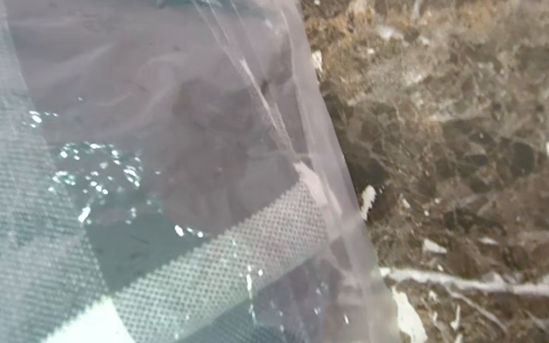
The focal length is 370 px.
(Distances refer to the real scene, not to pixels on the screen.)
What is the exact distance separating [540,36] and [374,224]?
0.10 metres

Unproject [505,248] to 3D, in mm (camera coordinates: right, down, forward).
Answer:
(94, 29, 139)

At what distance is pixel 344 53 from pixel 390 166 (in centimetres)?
6.5

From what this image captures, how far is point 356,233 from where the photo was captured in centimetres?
17.6

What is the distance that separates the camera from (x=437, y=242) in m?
0.15

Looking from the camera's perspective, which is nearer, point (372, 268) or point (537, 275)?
point (537, 275)

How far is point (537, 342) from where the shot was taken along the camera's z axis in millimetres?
128

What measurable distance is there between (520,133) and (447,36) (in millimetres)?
54

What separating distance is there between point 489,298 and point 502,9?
117 millimetres

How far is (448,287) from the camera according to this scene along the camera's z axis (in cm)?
14.9

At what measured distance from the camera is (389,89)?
0.581 feet

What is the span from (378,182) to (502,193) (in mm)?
54

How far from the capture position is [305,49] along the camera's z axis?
0.21 meters

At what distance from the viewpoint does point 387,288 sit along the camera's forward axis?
0.538 feet

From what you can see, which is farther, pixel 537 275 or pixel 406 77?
pixel 406 77

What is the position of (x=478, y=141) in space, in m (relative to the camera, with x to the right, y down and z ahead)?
(0.089, -0.012, 0.150)

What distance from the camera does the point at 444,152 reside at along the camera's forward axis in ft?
0.52

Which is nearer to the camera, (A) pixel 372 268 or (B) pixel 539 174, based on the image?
(B) pixel 539 174

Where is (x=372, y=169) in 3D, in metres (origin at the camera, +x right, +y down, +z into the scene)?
(0.049, -0.001, 0.176)

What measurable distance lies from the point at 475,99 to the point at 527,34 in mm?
33

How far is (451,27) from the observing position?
163mm
